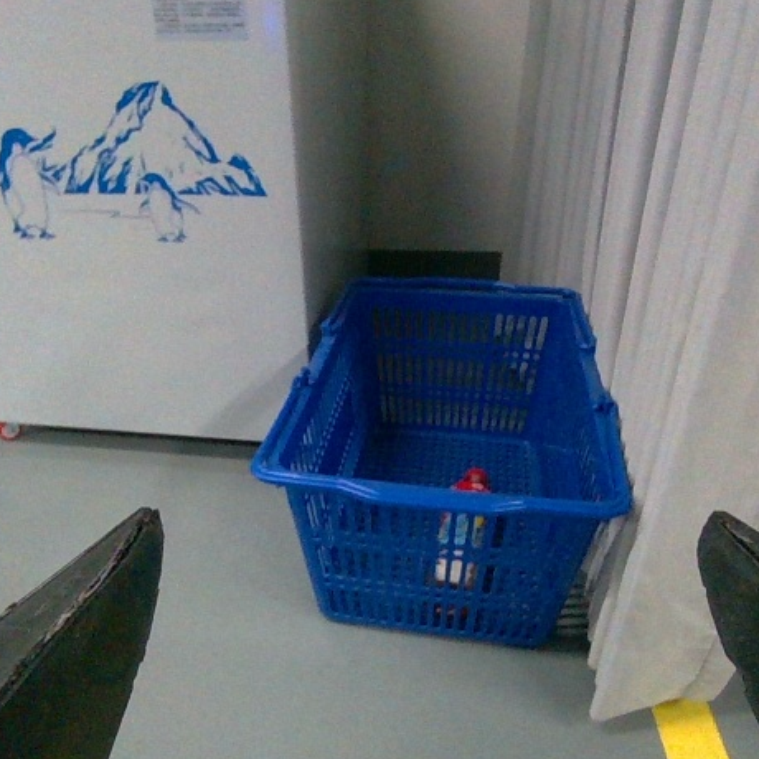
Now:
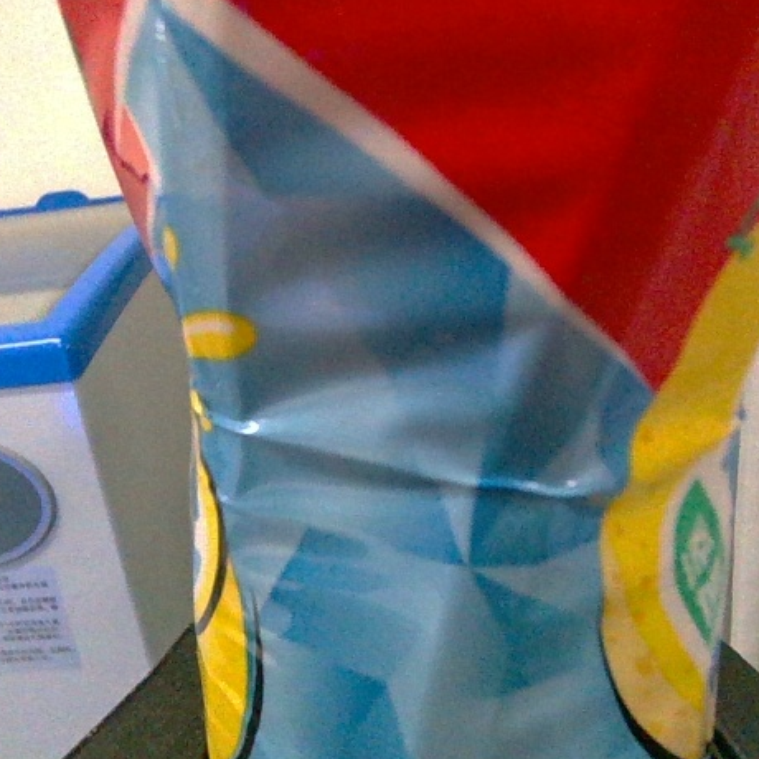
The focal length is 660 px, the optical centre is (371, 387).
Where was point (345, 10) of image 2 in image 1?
out of view
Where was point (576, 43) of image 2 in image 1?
out of view
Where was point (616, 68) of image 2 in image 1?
out of view
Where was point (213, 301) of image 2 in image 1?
out of view
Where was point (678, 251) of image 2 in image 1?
out of view
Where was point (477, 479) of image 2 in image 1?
out of view
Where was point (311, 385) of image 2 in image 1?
out of view
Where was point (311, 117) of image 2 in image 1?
out of view
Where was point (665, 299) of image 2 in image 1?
out of view
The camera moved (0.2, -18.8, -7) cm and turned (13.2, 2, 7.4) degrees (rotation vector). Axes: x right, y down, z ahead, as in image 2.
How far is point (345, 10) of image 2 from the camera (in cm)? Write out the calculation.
In image 1: out of view, so can't triangulate
Estimated depth ~ 5.2 cm
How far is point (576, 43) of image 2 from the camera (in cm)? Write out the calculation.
In image 1: out of view, so can't triangulate
Estimated depth ~ 5.2 cm
